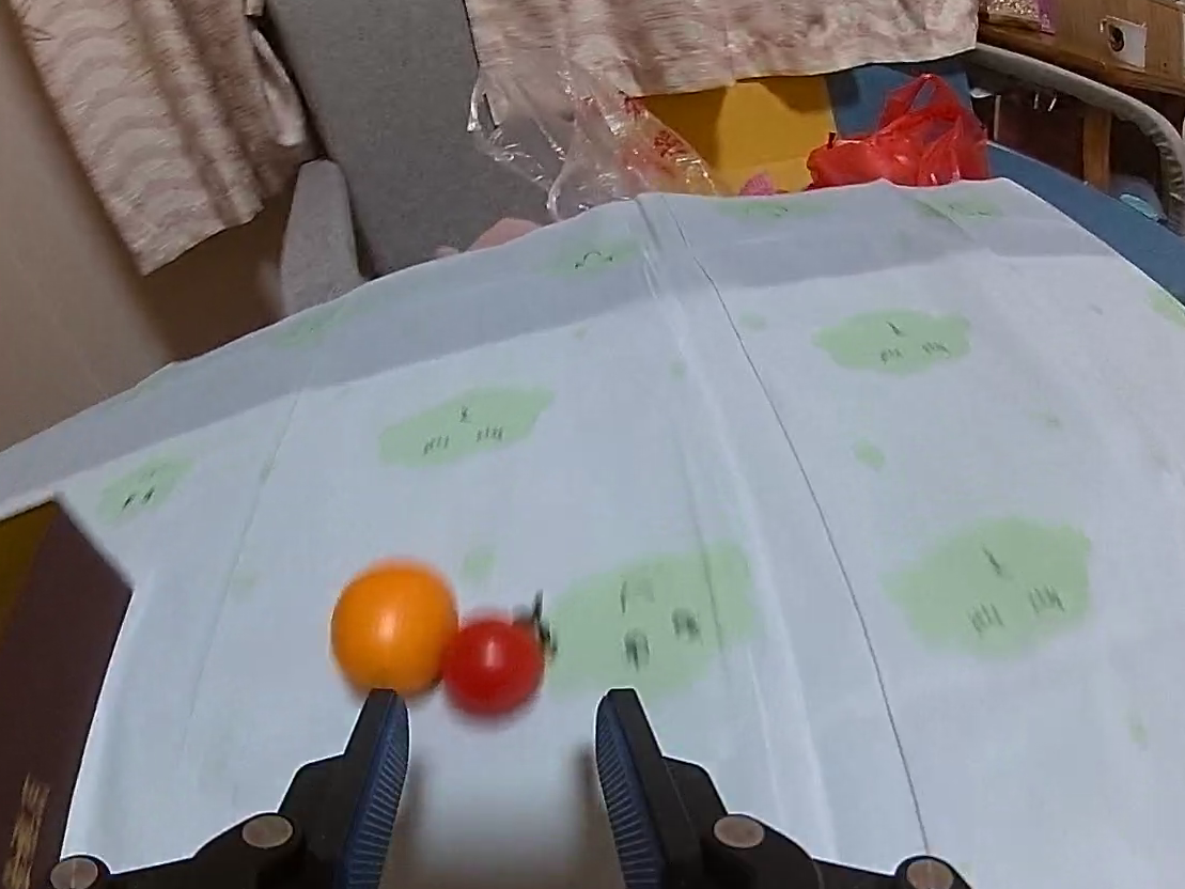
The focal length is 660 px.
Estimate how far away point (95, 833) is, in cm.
17.2
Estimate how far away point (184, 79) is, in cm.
69.0
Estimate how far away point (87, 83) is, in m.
0.644
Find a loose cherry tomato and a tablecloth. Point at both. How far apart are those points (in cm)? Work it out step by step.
Loose cherry tomato: pixel (493, 665), depth ~ 15.9 cm
Tablecloth: pixel (835, 470), depth ~ 19.1 cm
Gap in the image plane ~ 12.1 cm
Depth gap = 19.1 - 15.9 = 3.2 cm
Total distance = sqrt(gap in the image plane**2 + depth gap**2) = sqrt(12.1**2 + 3.2**2) = 12.5 cm
